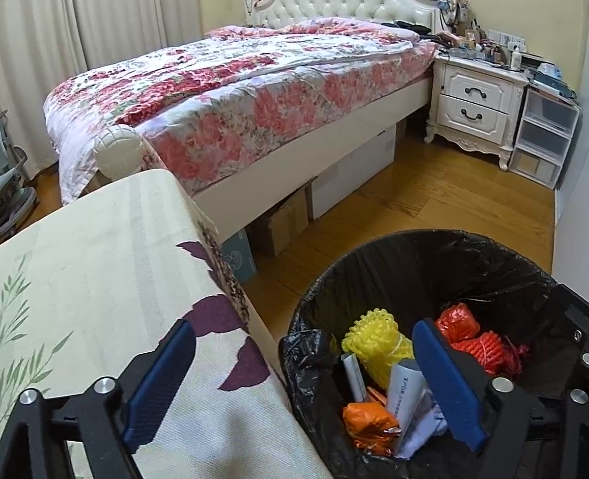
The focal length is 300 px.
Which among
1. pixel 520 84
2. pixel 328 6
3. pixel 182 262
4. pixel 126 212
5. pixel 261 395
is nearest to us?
pixel 261 395

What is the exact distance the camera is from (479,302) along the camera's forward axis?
28.3 cm

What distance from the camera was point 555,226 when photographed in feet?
3.34

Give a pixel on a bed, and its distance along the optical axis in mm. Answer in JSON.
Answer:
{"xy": [255, 88], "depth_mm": 647}

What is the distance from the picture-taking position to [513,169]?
53.90 inches

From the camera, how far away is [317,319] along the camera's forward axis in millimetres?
242

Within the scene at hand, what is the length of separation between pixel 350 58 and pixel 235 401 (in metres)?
1.04

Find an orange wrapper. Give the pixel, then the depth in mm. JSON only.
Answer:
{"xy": [368, 422], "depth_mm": 185}

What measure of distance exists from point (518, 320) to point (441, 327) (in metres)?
0.09

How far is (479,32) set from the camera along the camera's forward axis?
126.3cm

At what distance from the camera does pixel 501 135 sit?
4.206 ft

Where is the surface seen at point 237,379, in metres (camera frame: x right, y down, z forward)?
(-0.028, 0.067, 0.134)

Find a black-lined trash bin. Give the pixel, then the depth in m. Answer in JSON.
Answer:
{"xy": [403, 245], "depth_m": 0.291}

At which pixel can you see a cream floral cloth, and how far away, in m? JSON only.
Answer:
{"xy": [59, 294], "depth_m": 0.175}

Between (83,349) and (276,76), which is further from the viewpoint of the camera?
(276,76)

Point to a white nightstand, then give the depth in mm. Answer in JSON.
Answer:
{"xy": [476, 102], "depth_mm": 1277}

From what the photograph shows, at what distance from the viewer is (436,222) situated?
1.12m

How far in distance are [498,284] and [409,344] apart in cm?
12.1

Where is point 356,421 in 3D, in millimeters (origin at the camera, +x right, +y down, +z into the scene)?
(44, 132, 189)

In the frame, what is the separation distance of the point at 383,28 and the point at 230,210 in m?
1.30

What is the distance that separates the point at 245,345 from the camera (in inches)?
5.95

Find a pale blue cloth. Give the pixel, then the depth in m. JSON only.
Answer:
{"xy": [422, 436], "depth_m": 0.190}

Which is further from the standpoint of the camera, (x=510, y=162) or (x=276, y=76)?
(x=510, y=162)
